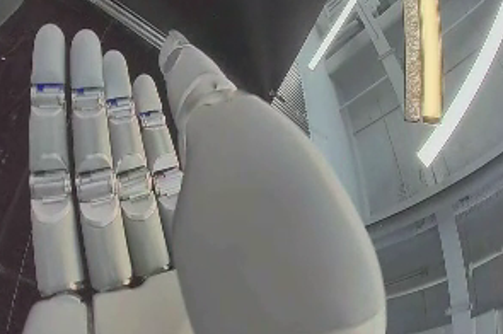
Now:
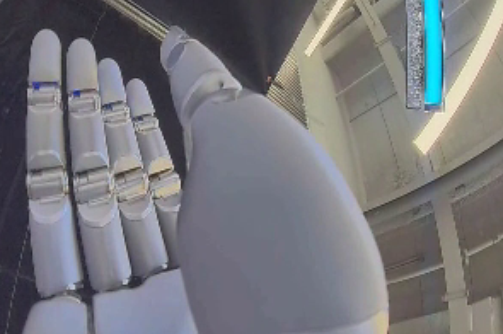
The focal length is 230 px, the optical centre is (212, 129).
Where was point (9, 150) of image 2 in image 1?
[15, 155]
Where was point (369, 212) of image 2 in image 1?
[372, 225]
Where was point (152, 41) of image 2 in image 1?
[154, 51]
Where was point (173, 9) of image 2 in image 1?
[177, 22]
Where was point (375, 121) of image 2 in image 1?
[379, 134]
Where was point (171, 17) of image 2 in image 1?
[175, 31]
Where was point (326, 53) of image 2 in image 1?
[330, 66]
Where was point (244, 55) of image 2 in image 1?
[247, 68]
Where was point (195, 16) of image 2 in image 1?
[198, 29]
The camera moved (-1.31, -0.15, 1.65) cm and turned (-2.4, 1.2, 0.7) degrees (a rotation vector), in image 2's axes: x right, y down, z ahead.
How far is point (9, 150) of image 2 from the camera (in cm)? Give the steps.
Same point in image 1: (15, 155)
Lens distortion: too large to triangulate
Depth by eye ≈ 53.2 cm
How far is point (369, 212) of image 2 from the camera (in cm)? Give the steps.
Same point in image 1: (372, 225)
Lens distortion: too large to triangulate
Depth by eye ≈ 177.3 cm
